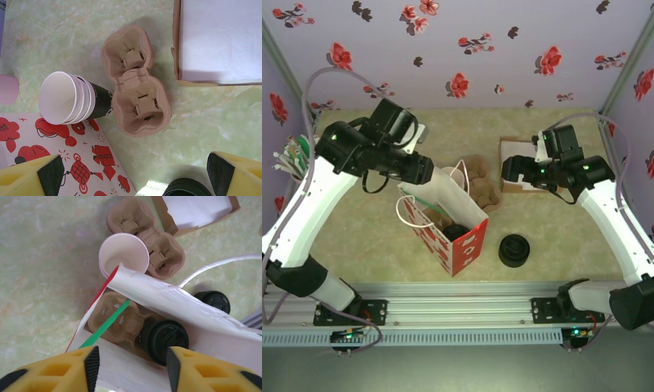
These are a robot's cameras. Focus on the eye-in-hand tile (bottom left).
The axial distance from the jaws to the moulded brown pulp carrier at pixel (118, 323) is 9.7 inches.
The hand is nearer to either the black-lidded paper coffee cup at pixel (164, 338) or the creased white paper bag at pixel (176, 302), and that one is the creased white paper bag.
The left/right gap between the gripper fingers and the moulded brown pulp carrier at pixel (118, 323) measures 1.5 inches to the left.
